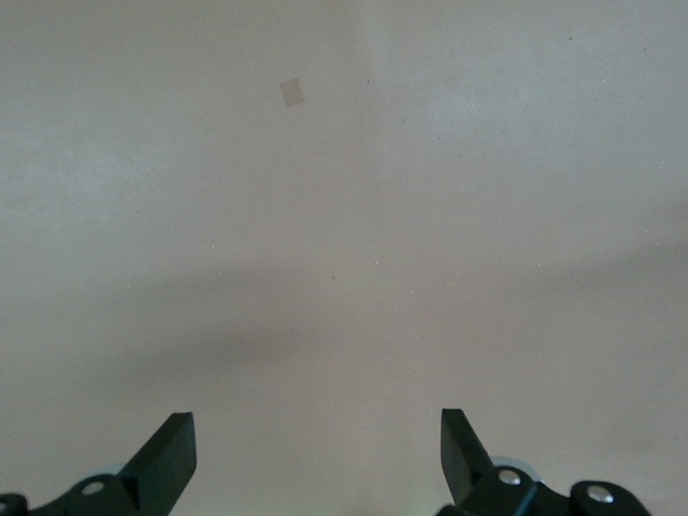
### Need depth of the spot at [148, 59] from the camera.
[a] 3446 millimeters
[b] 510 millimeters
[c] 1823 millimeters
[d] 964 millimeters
b

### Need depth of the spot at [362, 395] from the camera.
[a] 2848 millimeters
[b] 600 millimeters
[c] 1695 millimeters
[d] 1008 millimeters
b

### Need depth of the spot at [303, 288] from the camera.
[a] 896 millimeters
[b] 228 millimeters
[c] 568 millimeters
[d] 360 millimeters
c

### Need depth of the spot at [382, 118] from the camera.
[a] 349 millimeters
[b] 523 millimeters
b

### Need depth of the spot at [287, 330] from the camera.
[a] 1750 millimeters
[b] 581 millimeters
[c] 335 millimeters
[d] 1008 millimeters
b

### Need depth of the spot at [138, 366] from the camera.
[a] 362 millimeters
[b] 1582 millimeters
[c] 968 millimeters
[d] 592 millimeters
d

